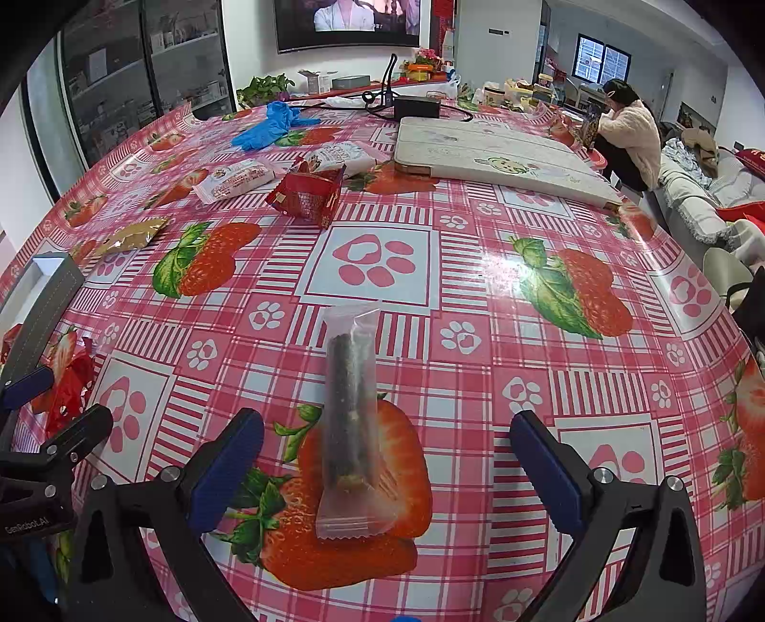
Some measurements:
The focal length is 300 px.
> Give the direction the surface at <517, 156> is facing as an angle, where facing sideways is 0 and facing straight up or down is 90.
89°.
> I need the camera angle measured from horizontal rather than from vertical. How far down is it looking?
52°.
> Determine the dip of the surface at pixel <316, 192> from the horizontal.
54°.
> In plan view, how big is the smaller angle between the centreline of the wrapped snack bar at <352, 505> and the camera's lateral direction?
88°.
